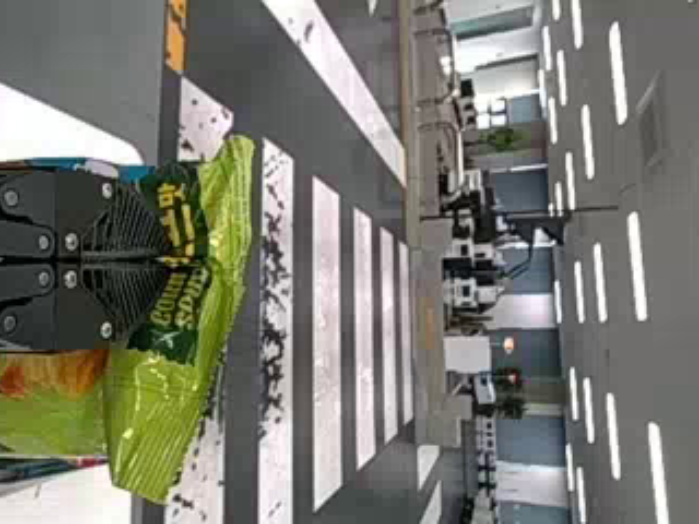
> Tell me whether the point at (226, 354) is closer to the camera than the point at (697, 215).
yep
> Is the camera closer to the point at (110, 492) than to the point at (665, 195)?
yep
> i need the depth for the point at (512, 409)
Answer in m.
It's roughly 14.10 metres from the lens.
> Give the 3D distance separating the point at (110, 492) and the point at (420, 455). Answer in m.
approx 6.63 metres
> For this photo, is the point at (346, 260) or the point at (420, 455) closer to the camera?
The point at (346, 260) is closer to the camera.
